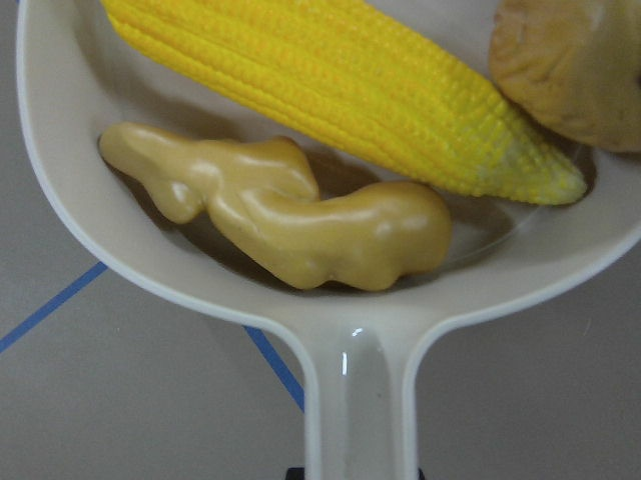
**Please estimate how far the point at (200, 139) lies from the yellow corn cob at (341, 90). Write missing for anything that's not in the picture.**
6.9 centimeters

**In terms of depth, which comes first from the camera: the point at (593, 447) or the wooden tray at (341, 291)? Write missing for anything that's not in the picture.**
missing

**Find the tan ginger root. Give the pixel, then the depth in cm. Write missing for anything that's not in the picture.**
(289, 210), 16.5 centimeters

